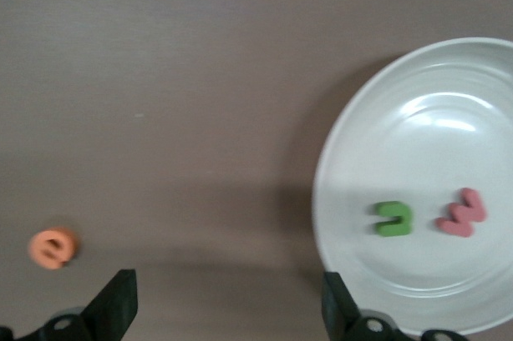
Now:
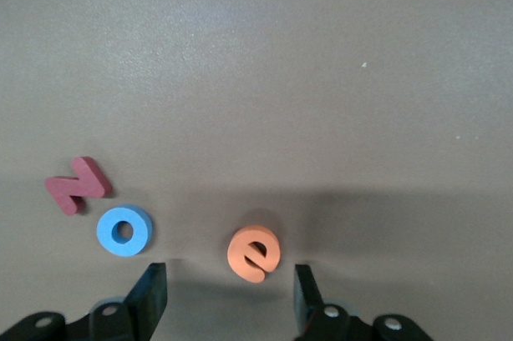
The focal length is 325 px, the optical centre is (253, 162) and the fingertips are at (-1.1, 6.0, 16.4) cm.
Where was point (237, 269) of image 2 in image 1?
[36, 261]
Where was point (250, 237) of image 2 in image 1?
[45, 236]
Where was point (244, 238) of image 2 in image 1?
[41, 237]
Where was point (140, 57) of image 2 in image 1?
out of view
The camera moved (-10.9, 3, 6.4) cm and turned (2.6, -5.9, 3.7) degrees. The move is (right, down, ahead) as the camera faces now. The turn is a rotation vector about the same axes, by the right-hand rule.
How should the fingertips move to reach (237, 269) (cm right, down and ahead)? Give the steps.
Same point in image 1: (36, 261)
Lens distortion: small
With the camera's turn undone = (36, 261) rotated by (-2.6, 5.9, -3.7) degrees = (85, 283)
Disparity in x = 85 - 237 = -152 px
Pixels from centre = 85 - 253 = -168 px
Depth = (focal length * move right - pixels from centre * move ahead) / disparity = (325 * (-10.9) - (-168) * 6.4) / (-152) = (-3542.5 - (-1075.2)) / (-152) = -2467.3 / (-152) = 16.2 cm
Right of the camera = (x - centre x) * depth / focal length = (237 - 253) * 16.2 / 325 = -0.8 cm
Down from the camera = (y - centre y) * depth / focal length = (269 - 162) * 16.2 / 325 = 5.3 cm
Offset = (right, down, depth) - fingertips = (-0.8, 5.3, 16.2) - (-1.1, 6.0, 16.4) = (0.3, -0.7, -0.2) cm
Between the fingers? yes
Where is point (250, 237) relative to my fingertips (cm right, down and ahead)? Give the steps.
Same point in image 1: (45, 236)
Lens distortion: small
With the camera's turn undone = (45, 236) rotated by (-2.6, 5.9, -3.7) degrees = (93, 259)
Disparity in x = 93 - 250 = -157 px
Pixels from centre = 93 - 253 = -160 px
Depth = (focal length * move right - pixels from centre * move ahead) / disparity = (325 * (-10.9) - (-160) * 6.4) / (-157) = (-3542.5 - (-1024)) / (-157) = -2518.5 / (-157) = 16.0 cm
Right of the camera = (x - centre x) * depth / focal length = (250 - 253) * 16.0 / 325 = -0.1 cm
Down from the camera = (y - centre y) * depth / focal length = (237 - 162) * 16.0 / 325 = 3.7 cm
Offset = (right, down, depth) - fingertips = (-0.1, 3.7, 16.0) - (-1.1, 6.0, 16.4) = (1.0, -2.3, -0.4) cm
Between the fingers? no
